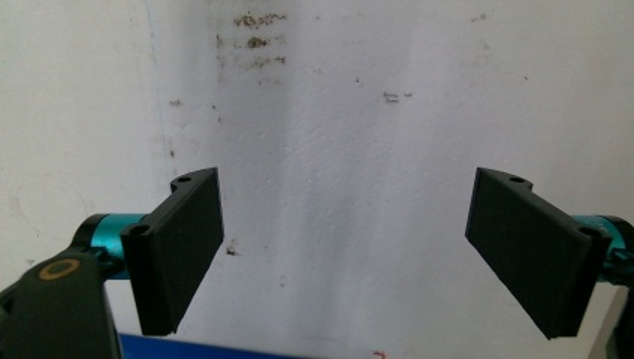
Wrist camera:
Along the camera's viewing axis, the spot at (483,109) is 18 cm out.
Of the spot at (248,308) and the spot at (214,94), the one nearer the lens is the spot at (214,94).
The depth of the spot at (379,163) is 20 cm.
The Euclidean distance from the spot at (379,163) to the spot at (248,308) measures 14 cm.
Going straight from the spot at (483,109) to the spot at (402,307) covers 14 cm.
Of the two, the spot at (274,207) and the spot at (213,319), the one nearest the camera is the spot at (274,207).
